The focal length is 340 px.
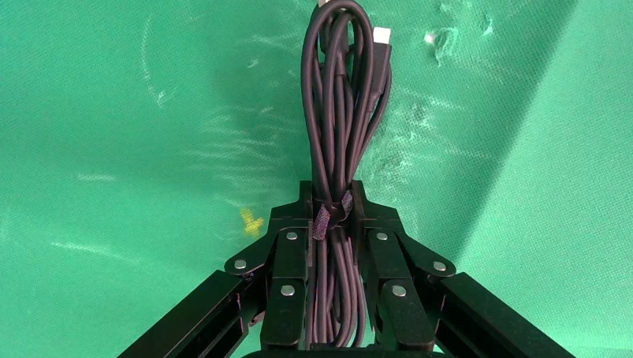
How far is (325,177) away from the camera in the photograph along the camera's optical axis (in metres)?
0.146

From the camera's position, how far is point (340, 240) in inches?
5.80

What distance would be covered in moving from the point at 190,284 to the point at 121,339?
63 mm

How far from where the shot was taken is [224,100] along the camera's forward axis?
15.9cm

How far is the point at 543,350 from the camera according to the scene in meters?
0.079

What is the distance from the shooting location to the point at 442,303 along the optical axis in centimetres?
10.1

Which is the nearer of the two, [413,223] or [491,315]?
[491,315]

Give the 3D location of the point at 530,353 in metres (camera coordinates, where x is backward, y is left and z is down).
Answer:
(-0.078, -0.048, 0.039)

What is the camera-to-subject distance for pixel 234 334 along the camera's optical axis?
101mm

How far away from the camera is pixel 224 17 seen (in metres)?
0.148

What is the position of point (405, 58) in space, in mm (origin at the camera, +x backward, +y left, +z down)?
(-153, -40, -54)

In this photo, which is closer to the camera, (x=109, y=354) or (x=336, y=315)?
(x=336, y=315)

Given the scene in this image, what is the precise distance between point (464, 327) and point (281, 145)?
108 millimetres

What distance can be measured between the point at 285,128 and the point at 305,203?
0.042 metres

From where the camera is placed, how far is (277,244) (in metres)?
0.114

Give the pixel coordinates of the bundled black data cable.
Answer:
(343, 111)

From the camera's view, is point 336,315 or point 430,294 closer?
point 430,294
